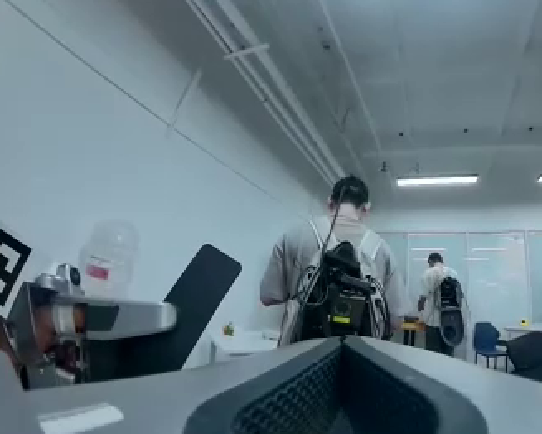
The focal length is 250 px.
Query: What distance is pixel (327, 115) from the camera at? Tell me briefly.
Result: The camera sees pixel (327, 115) at a depth of 3.48 m.
Query: If you stretched a string from pixel (196, 284) straight to pixel (491, 257), how long would it be? Tell me briefly.
Result: Measured point to point, pixel (196, 284) and pixel (491, 257) are 4.68 m apart.
Query: Can you tell how far pixel (491, 257) is from the camera? Tell me briefly.
Result: Seen from the camera, pixel (491, 257) lies at a depth of 3.07 m.
Query: Can you tell me whether pixel (131, 204) or pixel (196, 284) is closer to the camera? Tell me briefly.
Result: Looking at pixel (131, 204) and pixel (196, 284), what sits nearer the lens is pixel (196, 284).
